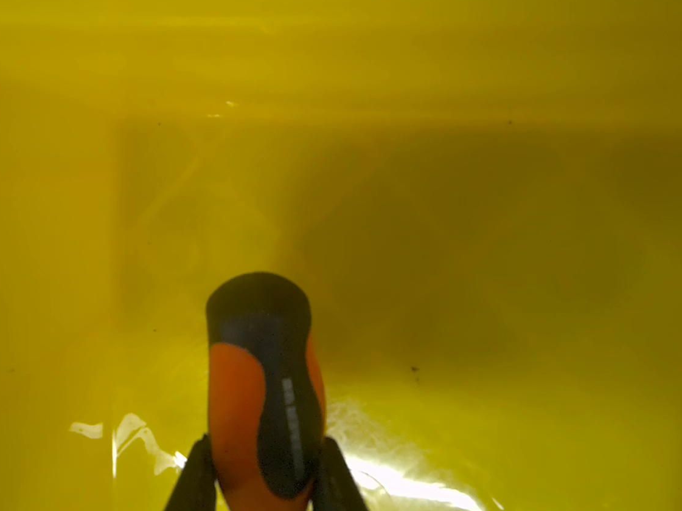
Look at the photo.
- what is distance of the point at (x=416, y=465) to the camera
- ~130 mm.
- please estimate depth for the point at (x=570, y=392)
- ~125 mm.
- Give me the range from the camera to the point at (x=382, y=236).
- ~117 mm.
- Tell me the distance from the viewpoint to the point at (x=102, y=505).
- ~128 mm.
- Give the depth of the point at (x=373, y=419) relative to the camera.
- ~127 mm.
- Give me the depth of the point at (x=482, y=295).
- ~120 mm.
